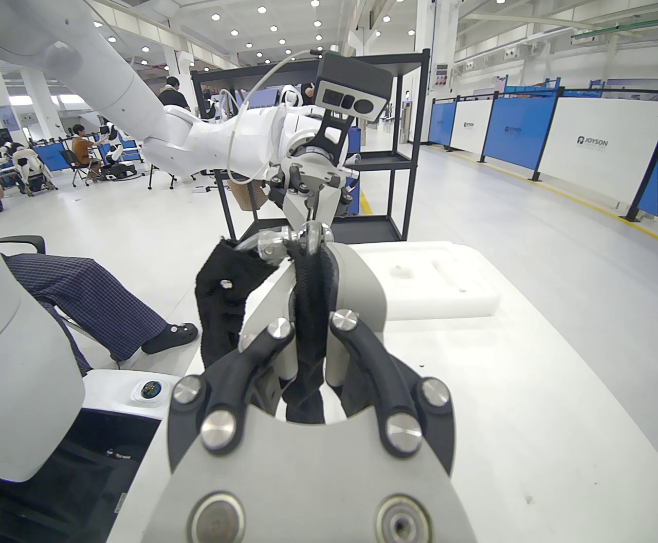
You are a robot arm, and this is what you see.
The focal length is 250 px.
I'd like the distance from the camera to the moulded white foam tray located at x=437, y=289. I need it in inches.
Maybe 17.0 inches.

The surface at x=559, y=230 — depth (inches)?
The surface at x=559, y=230 sits about 75.6 inches away.

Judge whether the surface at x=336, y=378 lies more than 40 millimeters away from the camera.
yes

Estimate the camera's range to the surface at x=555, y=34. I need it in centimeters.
That's 330.4 centimeters.

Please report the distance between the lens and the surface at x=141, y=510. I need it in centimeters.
Estimated at 22.5 centimeters.

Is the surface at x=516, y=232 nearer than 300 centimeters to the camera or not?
yes

